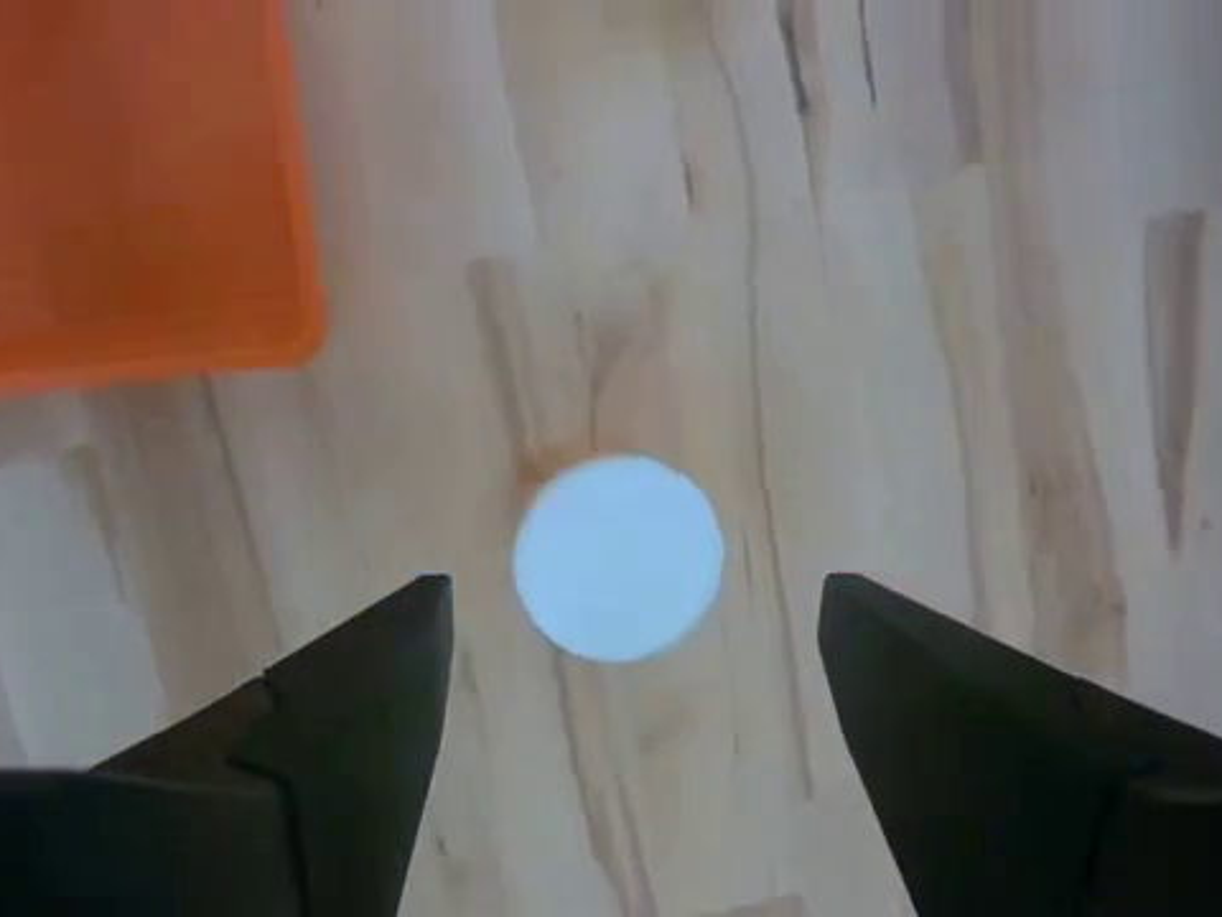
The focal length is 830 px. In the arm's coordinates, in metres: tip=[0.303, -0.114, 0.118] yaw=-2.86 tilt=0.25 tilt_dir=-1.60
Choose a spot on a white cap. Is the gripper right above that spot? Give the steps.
White cap: pixel (617, 559)
Where the gripper would land: (587, 514)
Error right in the picture ≈ 0.006 m
Error up in the picture ≈ -0.010 m
Picture right, in the arm's axes = (cos(yaw), sin(yaw)) = (cos(-2.86), sin(-2.86)) = (-0.961, -0.278)
Picture up, in the arm's axes = (-sin(yaw), cos(yaw)) = (0.278, -0.961)
Move = error right × picture right + error up × picture up = 0.006 × (-0.961, -0.278) + (-0.010) × (0.278, -0.961) = (-0.009, 0.008) m
Goal = tip + move = (0.303, -0.114) + (-0.009, 0.008) = (0.294, -0.106) m
Length of the move = √((-0.009)² + 0.008²) = 0.012 m
Lined up (within 0.02 m)? 0.012 < 0.02, so yes
